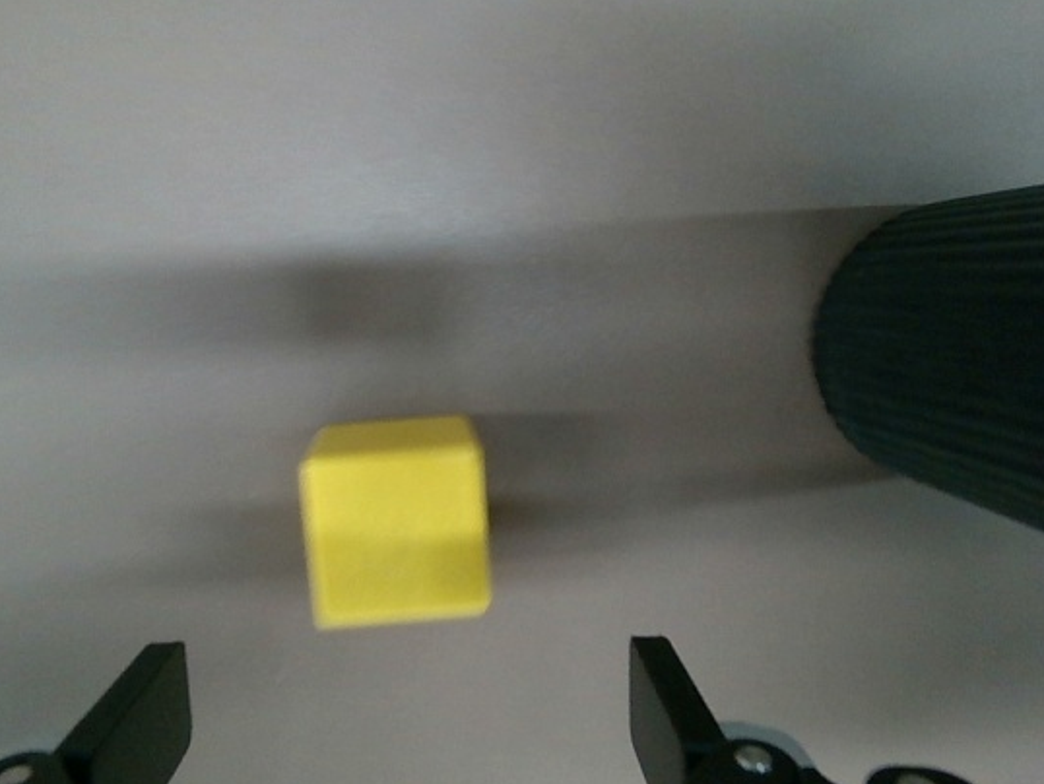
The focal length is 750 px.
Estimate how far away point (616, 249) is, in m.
0.26
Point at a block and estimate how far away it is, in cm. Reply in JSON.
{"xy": [396, 521], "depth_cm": 21.3}
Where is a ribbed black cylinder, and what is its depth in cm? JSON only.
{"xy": [969, 358], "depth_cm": 19.2}
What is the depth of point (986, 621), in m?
0.28
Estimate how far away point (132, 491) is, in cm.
25.5
